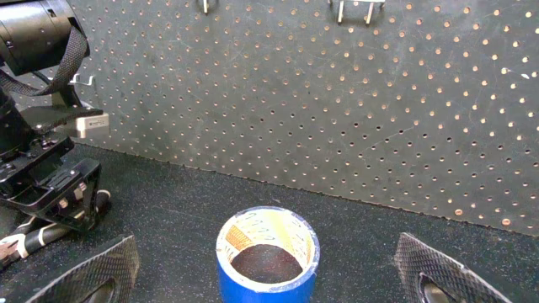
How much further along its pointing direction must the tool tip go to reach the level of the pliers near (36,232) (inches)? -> 5.0
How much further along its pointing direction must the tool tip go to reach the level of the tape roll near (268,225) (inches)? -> 5.6
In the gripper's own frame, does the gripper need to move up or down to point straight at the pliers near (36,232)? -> down
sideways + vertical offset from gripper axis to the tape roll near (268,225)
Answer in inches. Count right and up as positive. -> (-0.1, -5.0)
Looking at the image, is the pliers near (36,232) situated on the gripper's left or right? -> left
